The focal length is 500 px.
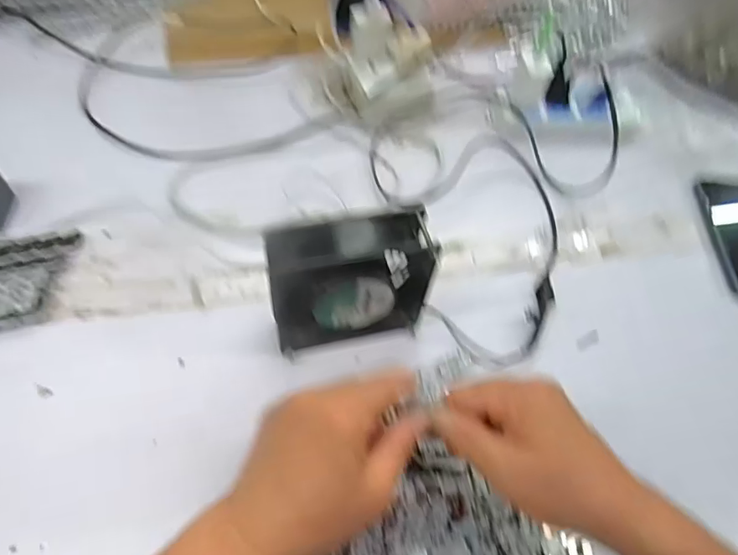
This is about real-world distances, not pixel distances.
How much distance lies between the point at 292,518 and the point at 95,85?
22.04 inches

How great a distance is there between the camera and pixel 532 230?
51.6 centimetres

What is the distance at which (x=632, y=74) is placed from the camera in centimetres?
60.4

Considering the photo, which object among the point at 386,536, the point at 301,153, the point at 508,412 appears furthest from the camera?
the point at 301,153

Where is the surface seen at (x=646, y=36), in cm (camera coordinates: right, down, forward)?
(39.2, -34.1, 72.0)

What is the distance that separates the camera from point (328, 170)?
52.0 cm

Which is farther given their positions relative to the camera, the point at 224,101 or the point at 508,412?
the point at 224,101

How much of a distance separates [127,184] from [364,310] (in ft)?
1.003

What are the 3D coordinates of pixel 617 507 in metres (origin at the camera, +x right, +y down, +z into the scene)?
(0.122, 0.113, 0.251)

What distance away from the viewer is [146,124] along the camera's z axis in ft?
1.882

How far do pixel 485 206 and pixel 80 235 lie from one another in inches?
15.59

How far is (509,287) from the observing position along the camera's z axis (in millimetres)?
468

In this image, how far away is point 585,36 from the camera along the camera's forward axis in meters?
0.710

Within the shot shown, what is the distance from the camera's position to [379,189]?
1.706 ft

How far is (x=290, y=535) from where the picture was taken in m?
0.237

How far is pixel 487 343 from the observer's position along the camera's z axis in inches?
17.02

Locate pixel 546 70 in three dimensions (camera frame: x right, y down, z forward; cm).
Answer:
(19.4, -22.7, 55.4)

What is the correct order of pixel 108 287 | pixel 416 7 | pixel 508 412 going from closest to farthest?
1. pixel 508 412
2. pixel 108 287
3. pixel 416 7

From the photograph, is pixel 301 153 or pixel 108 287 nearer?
pixel 108 287

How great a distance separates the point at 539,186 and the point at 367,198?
194 millimetres

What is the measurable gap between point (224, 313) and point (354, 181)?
0.189 meters

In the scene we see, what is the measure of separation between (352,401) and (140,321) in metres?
0.247

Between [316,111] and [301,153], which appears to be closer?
[301,153]
